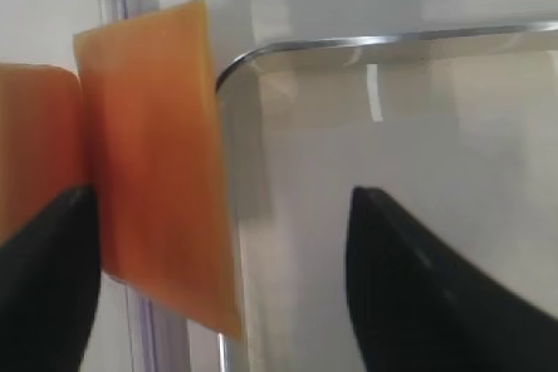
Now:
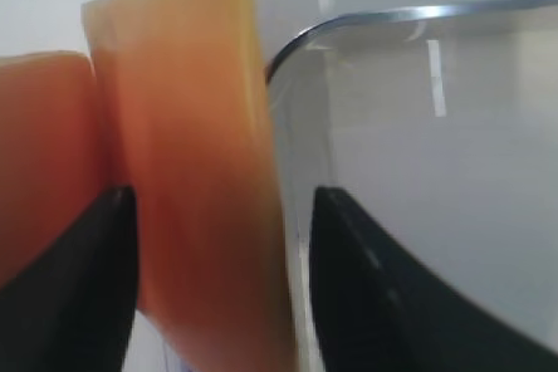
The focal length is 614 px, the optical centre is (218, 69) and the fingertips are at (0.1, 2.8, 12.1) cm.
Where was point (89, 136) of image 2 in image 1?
[77, 137]
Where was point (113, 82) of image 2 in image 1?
[97, 94]
